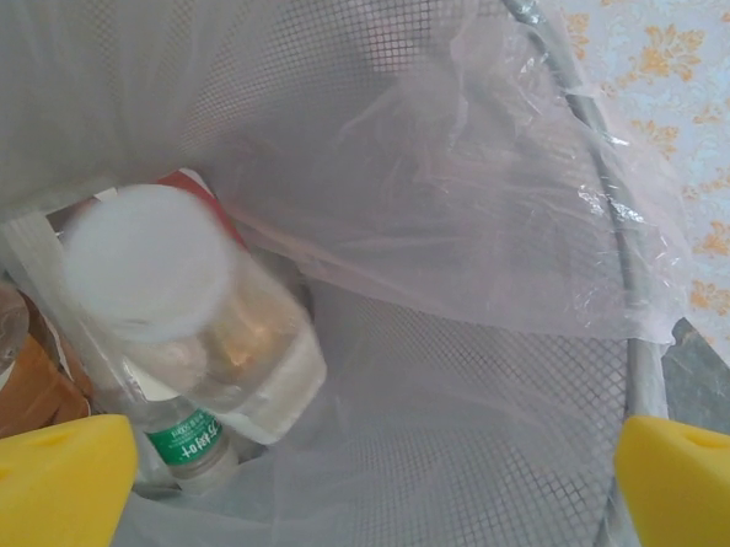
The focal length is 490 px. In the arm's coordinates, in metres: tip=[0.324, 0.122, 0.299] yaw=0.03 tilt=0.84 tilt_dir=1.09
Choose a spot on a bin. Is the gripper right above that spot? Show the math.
Bin: pixel (400, 129)
Spot straight below the gripper: (202, 406)
Offset right in the image ≈ 0.051 m
Offset up in the image ≈ 0.116 m
Image right, in the arm's axes = (cos(yaw), sin(yaw)) = (cos(0.03), sin(0.03)) = (1.000, 0.030)
Image up, in the arm's axes = (-sin(yaw), cos(yaw)) = (-0.030, 1.000)
Move = offset right × image right + offset up × image up = 0.051 × (1.000, 0.030) + 0.116 × (-0.030, 1.000) = (0.048, 0.118) m
Target = tip + move = (0.324, 0.122) + (0.048, 0.118) = (0.372, 0.240) m
Length of the move = √(0.048² + 0.118²) = 0.127 m
Lined up (within 0.02 m)? 0.127 ≥ 0.02, so no
